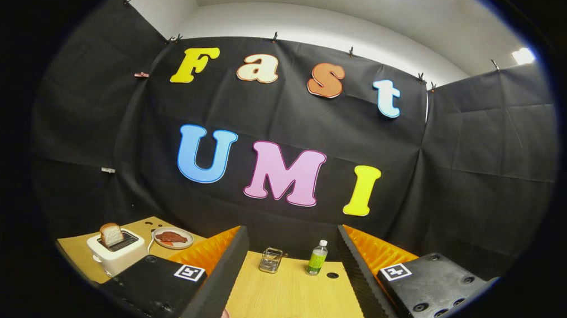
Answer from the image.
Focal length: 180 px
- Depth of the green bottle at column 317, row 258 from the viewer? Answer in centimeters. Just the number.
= 60.3
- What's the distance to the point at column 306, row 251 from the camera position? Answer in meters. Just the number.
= 0.818
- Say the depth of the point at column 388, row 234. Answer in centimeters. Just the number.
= 84.1
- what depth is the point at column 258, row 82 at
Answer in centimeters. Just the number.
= 85.8
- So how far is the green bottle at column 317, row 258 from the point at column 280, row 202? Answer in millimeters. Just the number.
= 342
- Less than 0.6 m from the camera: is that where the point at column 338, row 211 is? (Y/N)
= N.
